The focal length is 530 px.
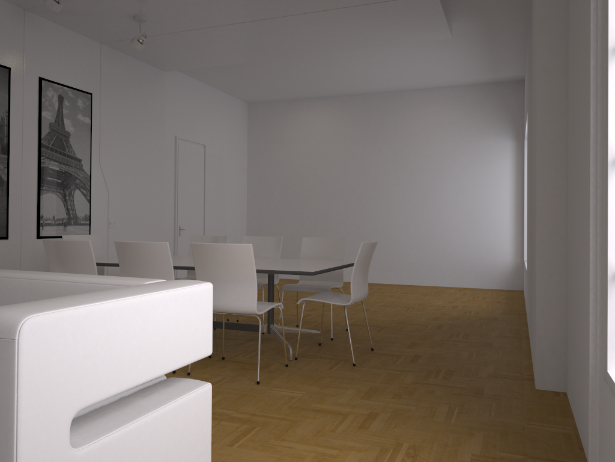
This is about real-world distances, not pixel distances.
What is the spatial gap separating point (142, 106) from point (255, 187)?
3574 millimetres

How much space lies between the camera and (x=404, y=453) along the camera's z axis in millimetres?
2469

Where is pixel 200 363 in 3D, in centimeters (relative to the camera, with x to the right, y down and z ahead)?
(-81, 109, 404)

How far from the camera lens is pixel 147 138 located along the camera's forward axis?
299 inches

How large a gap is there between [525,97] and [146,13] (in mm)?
5732

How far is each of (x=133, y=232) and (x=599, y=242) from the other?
6.35 metres

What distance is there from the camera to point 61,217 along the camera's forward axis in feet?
20.1

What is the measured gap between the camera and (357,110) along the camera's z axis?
9.92 meters

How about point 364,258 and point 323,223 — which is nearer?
point 364,258

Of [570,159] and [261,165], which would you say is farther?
[261,165]

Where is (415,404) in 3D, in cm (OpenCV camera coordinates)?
(64, 109, 315)

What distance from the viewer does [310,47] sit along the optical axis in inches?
269

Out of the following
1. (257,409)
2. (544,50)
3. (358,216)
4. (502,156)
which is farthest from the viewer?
(358,216)

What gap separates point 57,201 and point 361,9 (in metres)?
3.99

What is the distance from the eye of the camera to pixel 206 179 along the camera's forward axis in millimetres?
9338

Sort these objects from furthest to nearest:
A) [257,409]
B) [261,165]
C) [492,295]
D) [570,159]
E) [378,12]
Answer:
[261,165]
[492,295]
[378,12]
[570,159]
[257,409]

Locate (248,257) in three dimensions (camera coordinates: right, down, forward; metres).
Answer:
(-0.39, 0.25, 3.53)

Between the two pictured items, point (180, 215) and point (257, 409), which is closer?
point (257, 409)

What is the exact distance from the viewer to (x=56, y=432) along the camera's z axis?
4.05 feet

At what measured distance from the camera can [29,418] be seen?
1166 mm

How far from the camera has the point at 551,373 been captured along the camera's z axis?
135 inches

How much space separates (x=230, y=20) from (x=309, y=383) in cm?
418

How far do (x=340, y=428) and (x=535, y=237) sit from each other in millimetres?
1907
